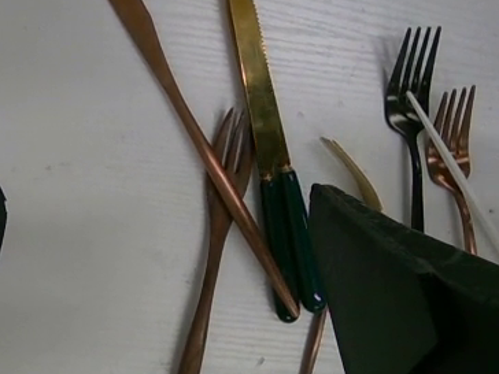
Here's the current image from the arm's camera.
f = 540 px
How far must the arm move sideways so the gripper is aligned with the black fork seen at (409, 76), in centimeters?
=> 13.9 centimeters to the right.
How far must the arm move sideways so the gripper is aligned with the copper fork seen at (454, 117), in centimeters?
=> 16.9 centimeters to the right.
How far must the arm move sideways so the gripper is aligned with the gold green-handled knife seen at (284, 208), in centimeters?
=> 6.6 centimeters to the right.
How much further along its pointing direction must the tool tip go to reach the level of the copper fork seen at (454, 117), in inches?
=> Around 4.8 inches.
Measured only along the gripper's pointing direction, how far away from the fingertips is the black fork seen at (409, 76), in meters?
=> Around 0.135 meters.
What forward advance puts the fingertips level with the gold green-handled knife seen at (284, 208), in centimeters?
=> Around 7.1 centimeters.
